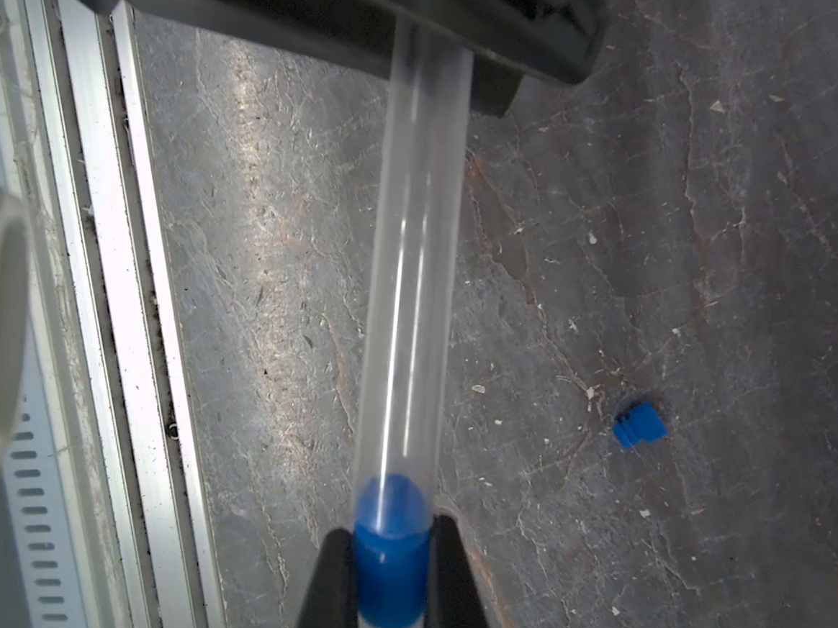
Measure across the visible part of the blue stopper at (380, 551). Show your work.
True size ~ 1.3 cm
Edge pixels: (353, 550), (429, 553)
Apparent size = sqrt((429 - 353)**2 + (553 - 550)**2) = 76 px
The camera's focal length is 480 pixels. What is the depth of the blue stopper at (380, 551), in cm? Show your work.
Depth = focal length * true size / apparent size = 480 * 1.3 / 76 = 8.2 cm
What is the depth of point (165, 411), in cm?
28.1
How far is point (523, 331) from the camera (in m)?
0.243
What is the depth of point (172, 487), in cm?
28.2
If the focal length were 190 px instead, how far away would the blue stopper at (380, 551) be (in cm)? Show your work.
Depth = focal length * true size / apparent size = 190 * 1.3 / 76 = 3.2 cm
